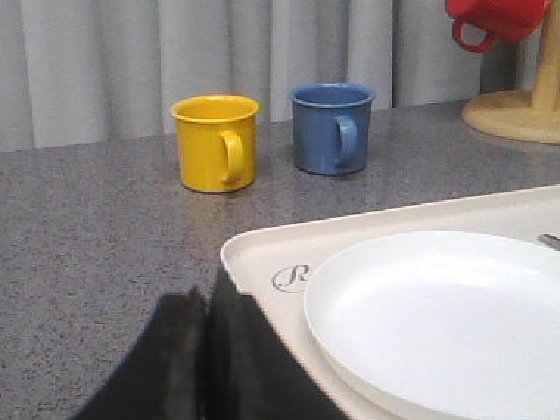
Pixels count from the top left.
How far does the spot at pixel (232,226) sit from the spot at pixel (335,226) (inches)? Roughly 3.2 inches
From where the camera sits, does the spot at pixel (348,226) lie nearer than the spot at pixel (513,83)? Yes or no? Yes
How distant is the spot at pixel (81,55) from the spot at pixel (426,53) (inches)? Roughly 15.8 inches
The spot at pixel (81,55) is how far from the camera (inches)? Roughly 28.6 inches
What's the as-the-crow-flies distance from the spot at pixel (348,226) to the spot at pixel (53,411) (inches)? Roughly 10.4 inches
